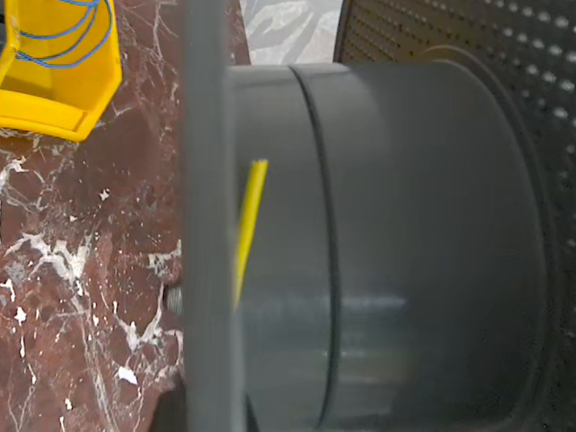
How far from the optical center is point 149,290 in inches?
22.39

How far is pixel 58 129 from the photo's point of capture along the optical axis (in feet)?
1.43

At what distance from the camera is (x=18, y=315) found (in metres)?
0.42

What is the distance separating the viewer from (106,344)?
1.651ft

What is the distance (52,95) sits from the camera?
47.4 centimetres

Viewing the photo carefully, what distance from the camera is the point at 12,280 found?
417 mm

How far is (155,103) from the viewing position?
2.076 ft

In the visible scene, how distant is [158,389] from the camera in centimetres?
55.9

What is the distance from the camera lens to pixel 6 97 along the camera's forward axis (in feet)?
1.23
